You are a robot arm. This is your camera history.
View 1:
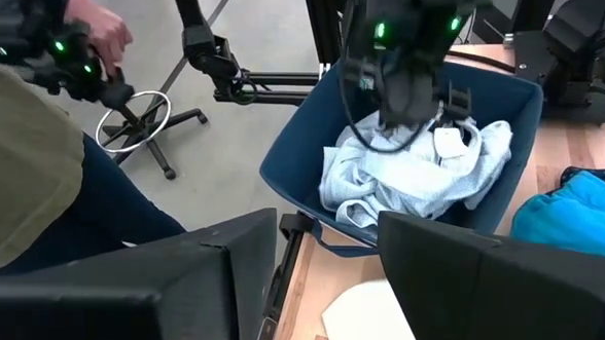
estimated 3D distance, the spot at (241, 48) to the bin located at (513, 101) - 2146 millimeters
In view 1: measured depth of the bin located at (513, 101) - 451 millimeters
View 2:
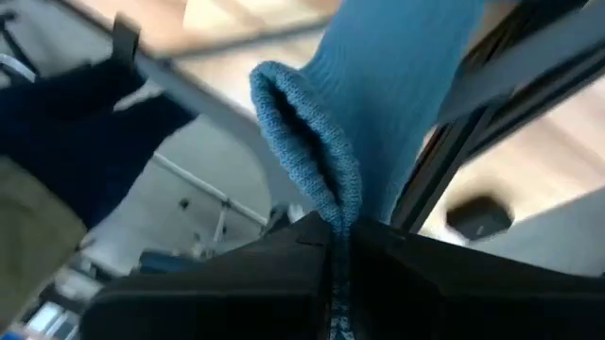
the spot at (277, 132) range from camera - 100 millimeters
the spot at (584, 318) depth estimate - 38 millimeters
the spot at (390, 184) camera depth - 115 millimeters
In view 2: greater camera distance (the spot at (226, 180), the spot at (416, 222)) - the spot at (226, 180)
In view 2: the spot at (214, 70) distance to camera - 327 millimeters
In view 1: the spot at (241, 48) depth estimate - 2325 millimeters
